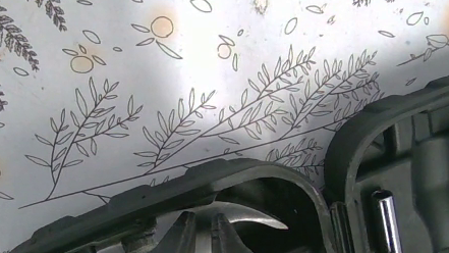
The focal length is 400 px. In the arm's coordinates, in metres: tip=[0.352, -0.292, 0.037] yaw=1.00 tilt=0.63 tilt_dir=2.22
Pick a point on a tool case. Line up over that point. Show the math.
Tool case: at (447, 146)
Going straight down, the gripper lands at: (186, 196)
Gap right in the image ≈ 0.123 m
Gap up in the image ≈ 0.019 m
Image right, in the arm's axes = (cos(yaw), sin(yaw)) = (cos(1.00), sin(1.00)) = (0.540, 0.841)
Image up, in the arm's axes = (-sin(yaw), cos(yaw)) = (-0.841, 0.540)
Move = gap right × image right + gap up × image up = 0.123 × (0.540, 0.841) + 0.019 × (-0.841, 0.540) = (0.050, 0.114) m
Target = tip + move = (0.352, -0.292) + (0.050, 0.114) = (0.402, -0.178) m
Length of the move = √(0.050² + 0.114²) = 0.124 m
Lined up already (within 0.02 m)? 0.124 ≥ 0.02, so no
